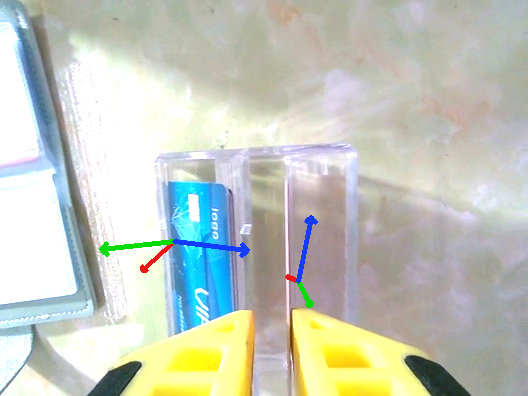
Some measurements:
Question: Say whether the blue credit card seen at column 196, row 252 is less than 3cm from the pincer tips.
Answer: nope

